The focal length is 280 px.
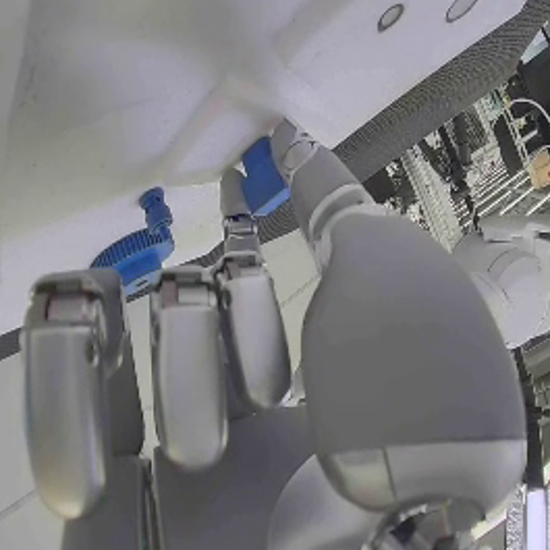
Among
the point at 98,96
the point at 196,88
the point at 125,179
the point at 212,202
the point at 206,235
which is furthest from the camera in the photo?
the point at 206,235

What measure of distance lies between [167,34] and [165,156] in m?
0.06

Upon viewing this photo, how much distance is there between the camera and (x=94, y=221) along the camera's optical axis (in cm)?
12.1

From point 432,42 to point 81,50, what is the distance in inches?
6.58

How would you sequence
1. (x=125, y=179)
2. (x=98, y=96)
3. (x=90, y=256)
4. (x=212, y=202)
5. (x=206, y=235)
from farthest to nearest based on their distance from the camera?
1. (x=206, y=235)
2. (x=212, y=202)
3. (x=90, y=256)
4. (x=125, y=179)
5. (x=98, y=96)

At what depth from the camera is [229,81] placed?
0.09 m

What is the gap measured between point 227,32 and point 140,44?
0.03m

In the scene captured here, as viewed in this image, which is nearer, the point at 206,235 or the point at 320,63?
the point at 320,63

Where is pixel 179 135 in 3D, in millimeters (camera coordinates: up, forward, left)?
(44, 105, 39)

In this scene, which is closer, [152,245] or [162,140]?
[162,140]

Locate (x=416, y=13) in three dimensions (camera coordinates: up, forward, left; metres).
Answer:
(0.090, 0.089, -0.060)

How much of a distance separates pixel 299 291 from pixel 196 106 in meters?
1.39

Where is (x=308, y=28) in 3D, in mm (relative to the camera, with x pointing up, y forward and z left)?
(67, 80, -10)

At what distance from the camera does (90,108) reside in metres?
0.07

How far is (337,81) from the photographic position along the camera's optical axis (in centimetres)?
12.1

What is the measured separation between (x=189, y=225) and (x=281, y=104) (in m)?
0.12

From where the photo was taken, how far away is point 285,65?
0.307ft

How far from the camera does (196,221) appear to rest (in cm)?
21.7

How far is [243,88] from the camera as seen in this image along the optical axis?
9.7 cm

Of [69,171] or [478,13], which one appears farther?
[478,13]

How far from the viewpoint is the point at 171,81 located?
0.08 metres

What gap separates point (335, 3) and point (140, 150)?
8.3 cm

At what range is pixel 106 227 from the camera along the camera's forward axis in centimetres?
13.6
